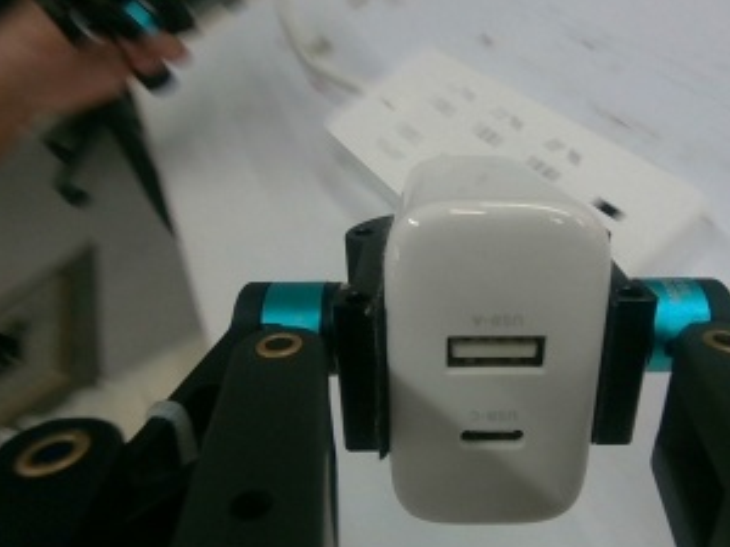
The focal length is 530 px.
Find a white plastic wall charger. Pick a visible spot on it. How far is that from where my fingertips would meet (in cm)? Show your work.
Where the fingertips would meet: pixel (471, 319), depth ≈ 11.2 cm
White plastic wall charger: pixel (497, 254), depth ≈ 7.9 cm
Ahead = object depth - fingertip depth = 7.9 - 11.2 = -3.3 cm
Right of the fingertips ≈ 0.1 cm
Down from the fingertips ≈ -1.2 cm
Straight-line distance = √(ahead² + right² + down²) = √((-3.3)² + 0.1² + (-1.2)²) = 3.5 cm
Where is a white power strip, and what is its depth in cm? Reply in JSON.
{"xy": [439, 110], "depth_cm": 30.0}
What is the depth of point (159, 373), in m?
1.342
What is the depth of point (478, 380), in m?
0.086
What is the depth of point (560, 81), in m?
0.322
